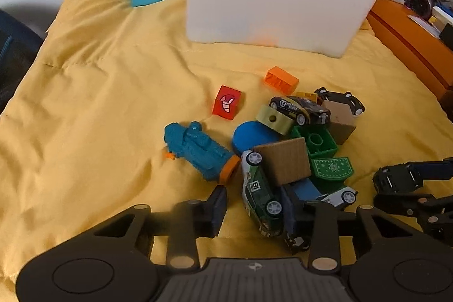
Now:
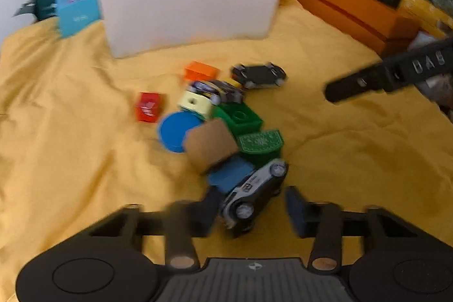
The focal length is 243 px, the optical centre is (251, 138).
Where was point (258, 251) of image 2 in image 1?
hidden
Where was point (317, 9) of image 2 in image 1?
[388, 40]
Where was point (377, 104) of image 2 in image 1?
[432, 150]
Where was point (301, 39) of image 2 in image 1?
[372, 68]
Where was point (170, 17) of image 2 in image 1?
[256, 15]
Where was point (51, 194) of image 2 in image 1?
[102, 168]
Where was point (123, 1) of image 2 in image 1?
out of view
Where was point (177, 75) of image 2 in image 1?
[257, 76]
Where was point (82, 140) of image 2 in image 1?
[148, 118]
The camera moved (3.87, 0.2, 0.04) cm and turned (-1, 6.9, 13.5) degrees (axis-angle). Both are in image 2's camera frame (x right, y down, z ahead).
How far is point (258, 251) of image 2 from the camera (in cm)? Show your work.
Match in image 1: hidden, so can't triangulate
Estimated depth ≈ 14.5 cm
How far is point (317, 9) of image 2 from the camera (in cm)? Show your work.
Match in image 1: (388, 40)
Lens distortion: too large to triangulate
Estimated depth ≈ 43.9 cm
